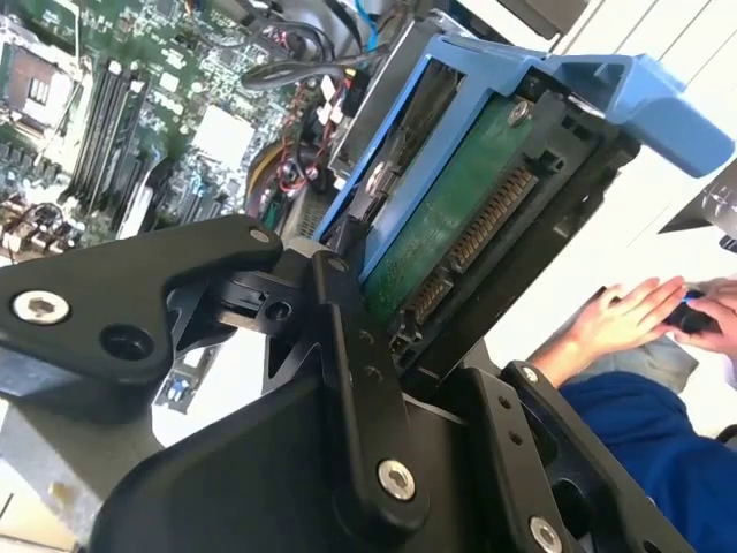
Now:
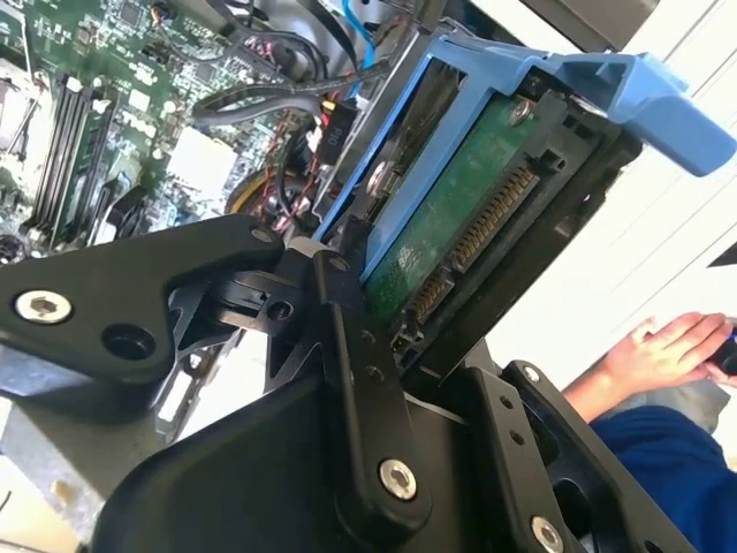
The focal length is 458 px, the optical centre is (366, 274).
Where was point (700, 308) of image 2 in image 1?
[657, 273]
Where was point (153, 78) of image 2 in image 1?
[183, 63]
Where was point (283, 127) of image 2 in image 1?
[295, 105]
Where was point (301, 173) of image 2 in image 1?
[312, 143]
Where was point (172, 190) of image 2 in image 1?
[195, 162]
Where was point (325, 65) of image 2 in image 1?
[332, 49]
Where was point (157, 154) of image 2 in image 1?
[183, 130]
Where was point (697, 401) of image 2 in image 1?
[662, 364]
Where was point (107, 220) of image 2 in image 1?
[141, 187]
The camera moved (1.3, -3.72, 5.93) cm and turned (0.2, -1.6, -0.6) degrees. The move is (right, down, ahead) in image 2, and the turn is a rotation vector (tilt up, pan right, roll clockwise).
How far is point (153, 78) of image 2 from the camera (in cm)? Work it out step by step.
Match in image 1: (183, 63)
Lens distortion: small
Corrected for the turn = (183, 63) rotated by (-0.2, 1.6, 0.6) degrees = (200, 65)
Shift in x = 200 − 153 = 47 px
Pixels from centre = 200 − 366 = -166 px
Depth = (focal length × move right − pixels from centre × move ahead) ÷ shift = (458 × 1.3 − (-166) × 5.93) ÷ 47 = (595.4 − (-984.38)) ÷ 47 = 1579.78 ÷ 47 = 33.6 cm
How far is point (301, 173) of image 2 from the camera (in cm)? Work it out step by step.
Match in image 1: (312, 143)
Lens distortion: small
Corrected for the turn = (312, 143) rotated by (-0.2, 1.6, 0.6) degrees = (326, 145)
Shift in y = 145 − 173 = -28 px
Pixels from centre = 145 − 274 = -129 px
Depth = (focal length × move down − pixels from centre × move ahead) ÷ shift = (458 × (-3.72) − (-129) × 5.93) ÷ (-28) = (-1703.76 − (-764.97)) ÷ (-28) = -938.79 ÷ (-28) = 33.5 cm
